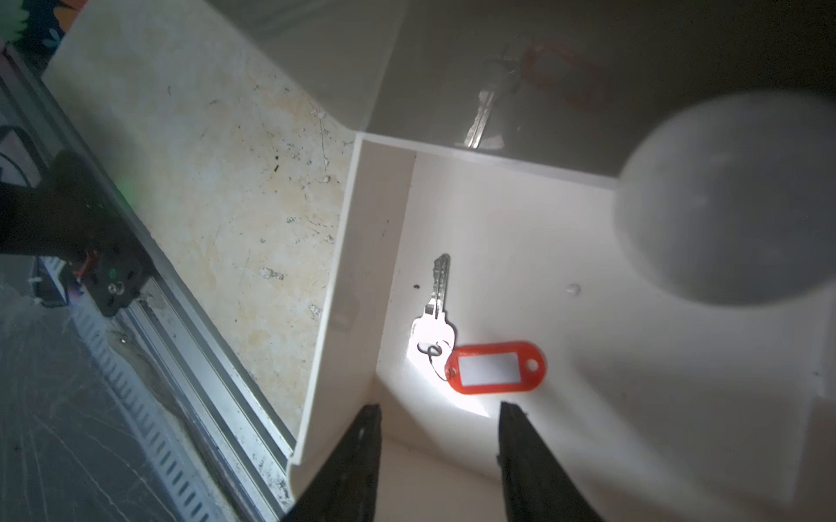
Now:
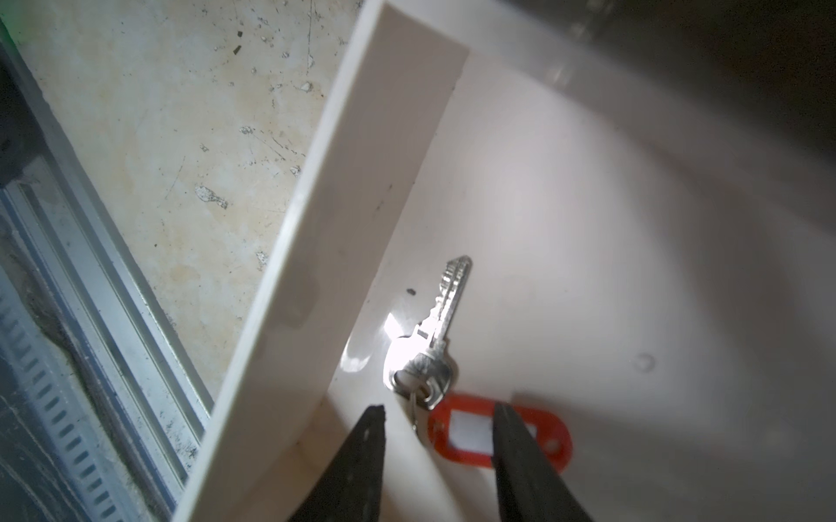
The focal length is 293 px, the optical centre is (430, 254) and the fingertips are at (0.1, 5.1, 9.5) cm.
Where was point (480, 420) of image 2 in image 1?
[481, 360]
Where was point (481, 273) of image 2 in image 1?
[457, 261]
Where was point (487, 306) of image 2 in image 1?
[465, 282]
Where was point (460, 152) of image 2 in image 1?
[427, 192]
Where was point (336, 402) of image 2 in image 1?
[383, 377]
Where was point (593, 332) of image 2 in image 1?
[535, 280]
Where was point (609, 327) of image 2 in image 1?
[542, 274]
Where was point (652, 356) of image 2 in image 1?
[577, 284]
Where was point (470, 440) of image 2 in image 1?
[477, 376]
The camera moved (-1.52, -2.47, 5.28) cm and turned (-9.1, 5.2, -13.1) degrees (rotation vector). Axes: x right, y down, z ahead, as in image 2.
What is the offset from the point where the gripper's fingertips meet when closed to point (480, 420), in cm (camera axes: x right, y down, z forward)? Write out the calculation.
Match in image 1: (481, 360)
Lens distortion: small
With the camera's turn undone = (481, 360) rotated by (9.1, -5.2, 13.1) degrees = (434, 315)
Shift in y = 315 - 420 = -105 px
Pixels from centre = 315 - 254 = 61 px
Depth = (focal length * move down - pixels from centre * move ahead) / shift = (293 * (-2.47) - 61 * 5.28) / (-105) = (-723.71 - 322.08) / (-105) = -1045.79 / (-105) = 10.0 cm
Right of the camera ~ 1.7 cm
Down from the camera ~ 5.3 cm
From the fingertips = (right, down, depth) - fingertips = (1.7, 5.3, 10.0) - (0.1, 5.1, 9.5) = (1.6, 0.2, 0.5) cm
Between the fingers? yes
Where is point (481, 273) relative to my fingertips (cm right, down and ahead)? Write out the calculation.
Match in image 1: (457, 261)
Lens distortion: small
With the camera's turn undone = (457, 261) rotated by (9.1, -5.2, 13.1) degrees = (434, 218)
Shift in y = 218 - 273 = -55 px
Pixels from centre = 218 - 254 = -36 px
Depth = (focal length * move down - pixels from centre * move ahead) / shift = (293 * (-2.47) - (-36) * 5.28) / (-55) = (-723.71 - (-190.08)) / (-55) = -533.63 / (-55) = 9.7 cm
Right of the camera = (x - centre x) * depth / focal length = (481 - 430) * 9.7 / 293 = 1.7 cm
Down from the camera = (y - centre y) * depth / focal length = (273 - 254) * 9.7 / 293 = 0.6 cm
From the fingertips = (right, down, depth) - fingertips = (1.7, 0.6, 9.7) - (0.1, 5.1, 9.5) = (1.6, -4.5, 0.2) cm
Between the fingers? no
